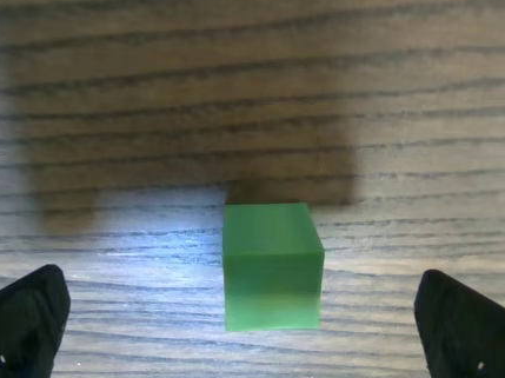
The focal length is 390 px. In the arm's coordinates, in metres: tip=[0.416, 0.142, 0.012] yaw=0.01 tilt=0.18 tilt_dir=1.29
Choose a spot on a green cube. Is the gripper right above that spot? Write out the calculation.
Green cube: pixel (273, 253)
Where the gripper would land: (240, 287)
Offset right in the image ≈ 0.008 m
Offset up in the image ≈ 0.010 m
Image right, in the arm's axes = (cos(yaw), sin(yaw)) = (cos(0.01), sin(0.01)) = (1.000, 0.010)
Image up, in the arm's axes = (-sin(yaw), cos(yaw)) = (-0.010, 1.000)
Move = offset right × image right + offset up × image up = 0.008 × (1.000, 0.010) + 0.010 × (-0.010, 1.000) = (0.008, 0.010) m
Goal = tip + move = (0.416, 0.142) + (0.008, 0.010) = (0.424, 0.152) m
Length of the move = √(0.008² + 0.010²) = 0.013 m
Lined up (within 0.02 m)? 0.013 < 0.02, so yes
